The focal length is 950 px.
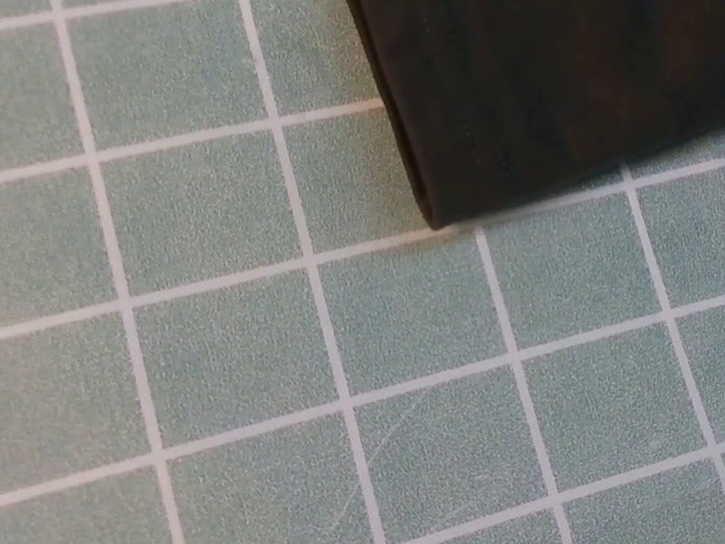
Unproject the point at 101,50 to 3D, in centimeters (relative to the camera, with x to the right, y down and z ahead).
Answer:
(-6.9, -5.9, 26.3)

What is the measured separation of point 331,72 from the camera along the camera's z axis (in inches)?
10.55

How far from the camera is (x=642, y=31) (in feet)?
0.898

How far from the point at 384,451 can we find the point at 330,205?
0.068 meters

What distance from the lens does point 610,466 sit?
258 millimetres

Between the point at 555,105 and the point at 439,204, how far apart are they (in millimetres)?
46

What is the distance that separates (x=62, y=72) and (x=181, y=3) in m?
0.036

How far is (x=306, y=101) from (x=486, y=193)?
0.184ft

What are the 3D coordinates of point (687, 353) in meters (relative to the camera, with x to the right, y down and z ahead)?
(0.093, 0.024, 0.265)

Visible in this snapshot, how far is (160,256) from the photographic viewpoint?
0.842 feet

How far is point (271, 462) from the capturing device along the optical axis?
25.1 cm

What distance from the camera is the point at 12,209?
255 mm

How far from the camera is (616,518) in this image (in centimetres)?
25.7

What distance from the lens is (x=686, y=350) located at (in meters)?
0.265

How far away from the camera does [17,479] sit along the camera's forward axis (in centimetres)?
24.6

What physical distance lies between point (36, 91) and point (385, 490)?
0.138 metres

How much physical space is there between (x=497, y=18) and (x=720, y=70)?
0.227ft

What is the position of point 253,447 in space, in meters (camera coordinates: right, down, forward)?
(-0.028, 0.045, 0.251)
